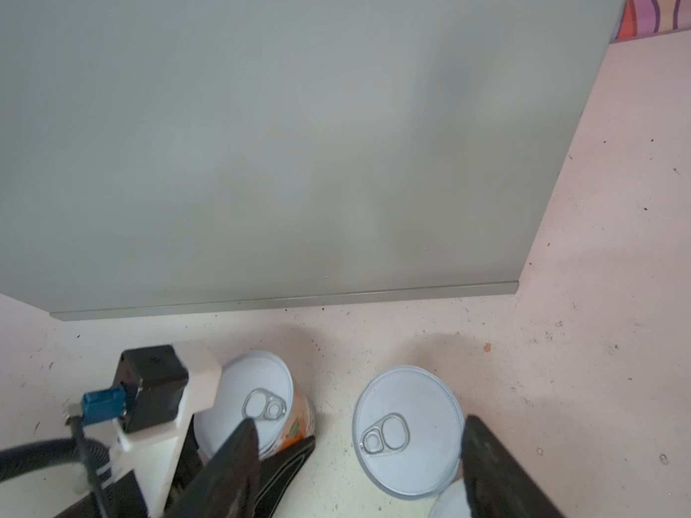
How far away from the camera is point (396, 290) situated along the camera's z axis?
31.0 centimetres

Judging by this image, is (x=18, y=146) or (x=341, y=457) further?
(x=341, y=457)

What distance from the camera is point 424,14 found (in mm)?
112

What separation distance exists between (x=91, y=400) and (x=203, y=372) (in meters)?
0.049

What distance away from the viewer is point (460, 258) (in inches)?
9.97

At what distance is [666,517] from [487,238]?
203 millimetres

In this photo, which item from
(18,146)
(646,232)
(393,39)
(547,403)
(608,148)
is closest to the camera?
(393,39)

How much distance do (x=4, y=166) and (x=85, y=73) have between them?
4.07 inches

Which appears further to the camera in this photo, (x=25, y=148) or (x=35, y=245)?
(x=35, y=245)

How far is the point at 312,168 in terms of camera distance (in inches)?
6.95

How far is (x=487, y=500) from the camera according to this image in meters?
0.078

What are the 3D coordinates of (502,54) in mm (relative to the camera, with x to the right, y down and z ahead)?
(59, -72, 120)

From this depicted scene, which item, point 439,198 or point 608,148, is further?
point 608,148

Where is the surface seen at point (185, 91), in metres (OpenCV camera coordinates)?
(-0.069, -0.068, 0.143)

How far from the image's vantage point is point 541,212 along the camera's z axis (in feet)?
0.655

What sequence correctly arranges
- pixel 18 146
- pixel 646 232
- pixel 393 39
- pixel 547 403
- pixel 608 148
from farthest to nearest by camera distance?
pixel 608 148 > pixel 646 232 > pixel 547 403 > pixel 18 146 > pixel 393 39

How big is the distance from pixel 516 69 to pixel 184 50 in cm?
12.9

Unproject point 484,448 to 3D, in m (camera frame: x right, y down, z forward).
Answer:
(0.033, 0.042, 0.080)

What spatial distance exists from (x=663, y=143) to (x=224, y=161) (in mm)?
433

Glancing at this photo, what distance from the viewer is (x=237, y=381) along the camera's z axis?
26.7 centimetres

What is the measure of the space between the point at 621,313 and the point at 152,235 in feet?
1.239

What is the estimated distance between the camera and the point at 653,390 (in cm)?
24.6

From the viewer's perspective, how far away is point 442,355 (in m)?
0.296
